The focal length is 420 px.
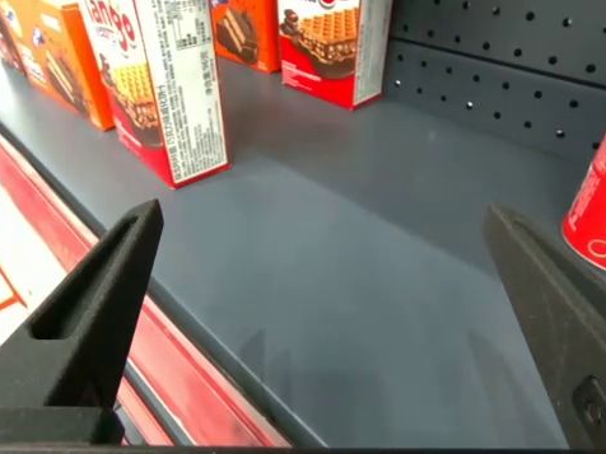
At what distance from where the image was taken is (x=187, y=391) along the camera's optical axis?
21.8 centimetres

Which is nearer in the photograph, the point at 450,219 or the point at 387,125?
the point at 450,219

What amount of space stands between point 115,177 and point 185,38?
130 millimetres

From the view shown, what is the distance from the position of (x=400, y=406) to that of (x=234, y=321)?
0.310 ft

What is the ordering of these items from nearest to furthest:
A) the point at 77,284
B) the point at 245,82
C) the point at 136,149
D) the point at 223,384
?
the point at 77,284, the point at 223,384, the point at 136,149, the point at 245,82

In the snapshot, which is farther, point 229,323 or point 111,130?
point 111,130

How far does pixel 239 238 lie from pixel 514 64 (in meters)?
0.285

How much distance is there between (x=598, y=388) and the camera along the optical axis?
3.04 inches

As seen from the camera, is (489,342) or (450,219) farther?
(450,219)

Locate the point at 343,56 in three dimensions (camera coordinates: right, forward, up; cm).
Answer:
(3.8, 40.3, 16.5)

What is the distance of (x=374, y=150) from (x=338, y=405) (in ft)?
0.751

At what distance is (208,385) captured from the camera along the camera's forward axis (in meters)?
0.204

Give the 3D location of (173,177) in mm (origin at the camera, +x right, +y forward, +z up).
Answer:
(-96, 309, 37)

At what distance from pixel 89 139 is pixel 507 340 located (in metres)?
0.367

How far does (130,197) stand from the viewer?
0.309 m

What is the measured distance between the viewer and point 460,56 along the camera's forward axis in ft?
1.259

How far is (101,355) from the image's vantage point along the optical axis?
0.271 ft

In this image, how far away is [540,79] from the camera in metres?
0.355

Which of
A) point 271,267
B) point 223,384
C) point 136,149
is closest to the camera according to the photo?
point 223,384

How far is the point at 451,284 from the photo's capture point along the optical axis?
25.0 cm

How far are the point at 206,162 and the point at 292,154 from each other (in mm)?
75

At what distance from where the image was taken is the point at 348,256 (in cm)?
26.6

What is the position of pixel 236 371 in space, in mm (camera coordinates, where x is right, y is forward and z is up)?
(-33, 205, -72)
